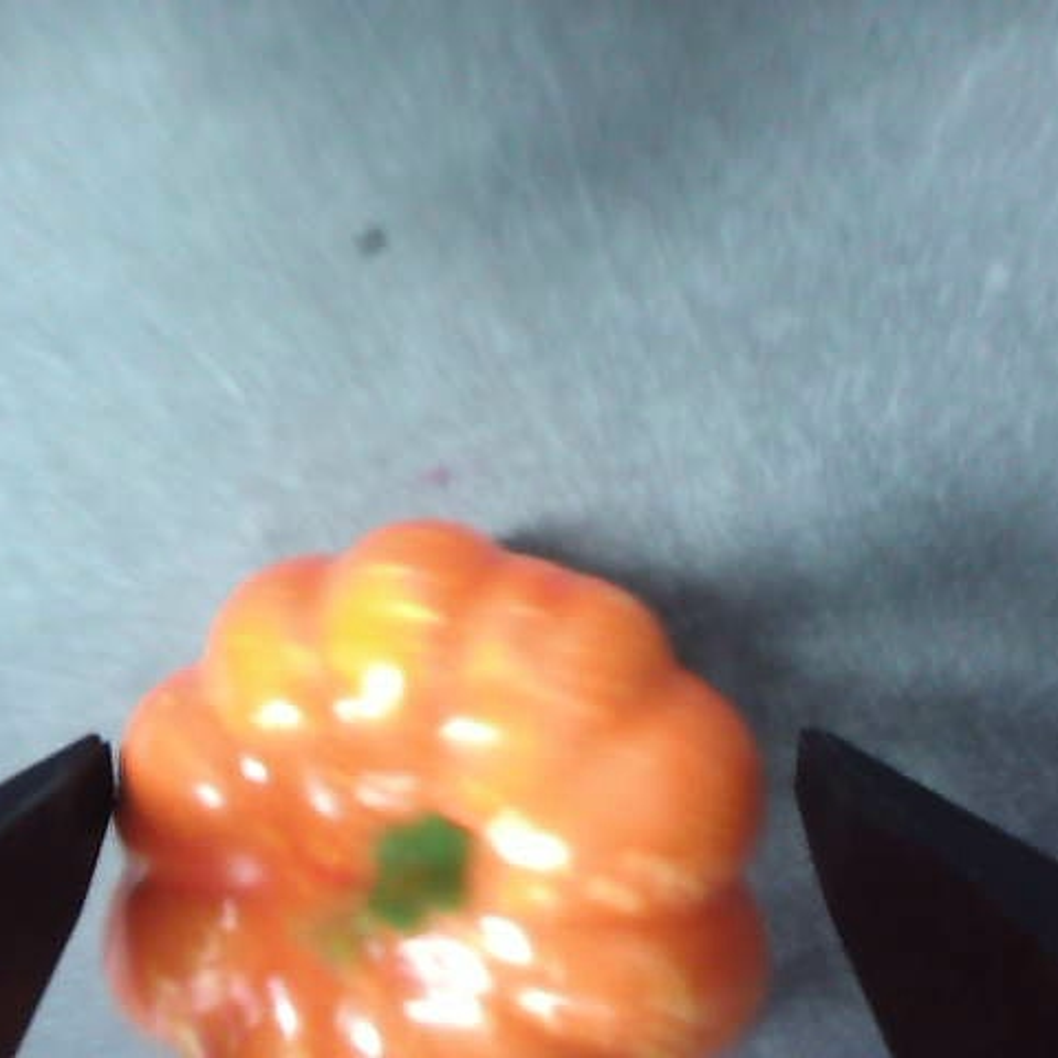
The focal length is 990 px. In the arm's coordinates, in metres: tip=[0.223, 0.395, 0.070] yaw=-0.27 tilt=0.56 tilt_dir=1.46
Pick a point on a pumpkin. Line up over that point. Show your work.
Pumpkin: pixel (439, 682)
Spot straight below the gripper: (464, 764)
Error right in the image ≈ 0.000 m
Error up in the image ≈ 0.009 m
Image right, in the arm's axes = (cos(yaw), sin(yaw)) = (cos(-0.27), sin(-0.27)) = (0.964, -0.267)
Image up, in the arm's axes = (-sin(yaw), cos(yaw)) = (0.267, 0.964)
Move = error right × image right + error up × image up = 0.000 × (0.964, -0.267) + 0.009 × (0.267, 0.964) = (0.002, 0.009) m
Target = tip + move = (0.223, 0.395) + (0.002, 0.009) = (0.225, 0.404) m
Distance to move = √(0.002² + 0.009²) = 0.009 m
Lined up to begin with (within 0.02 m)? 0.009 < 0.02, so yes
